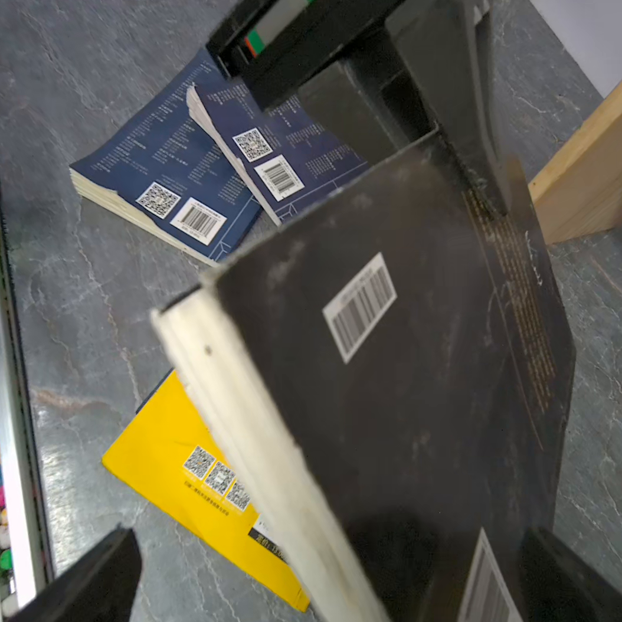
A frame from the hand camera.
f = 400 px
Is a rightward move in the image the correct choice for getting from the black book @ <369, 351> to the yellow book @ <164, 457>? Answer: No
A bar sliding in from the right side of the image would reach which one last, the yellow book @ <164, 457> or the black book @ <369, 351>? Answer: The yellow book
If a waterline drawn on the image rose steadily from its bottom edge, which of the yellow book @ <164, 457> or the navy book @ <161, 177> would it reach last? Answer: The navy book
Sliding a ruler held flat across the picture from its bottom edge upward, which of the black book @ <369, 351> or the navy book @ <161, 177> does the ruler reach first? Answer: The black book
Which side of the image is free of the navy book @ <161, 177>, right or left? Answer: Right
